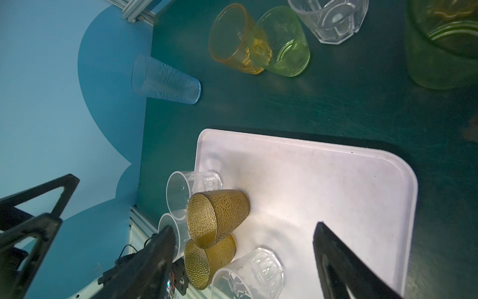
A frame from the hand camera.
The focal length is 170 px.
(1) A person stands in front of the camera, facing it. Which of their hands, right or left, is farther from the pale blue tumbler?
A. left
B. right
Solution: A.
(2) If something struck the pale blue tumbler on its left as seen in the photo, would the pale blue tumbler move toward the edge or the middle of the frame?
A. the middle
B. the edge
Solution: A.
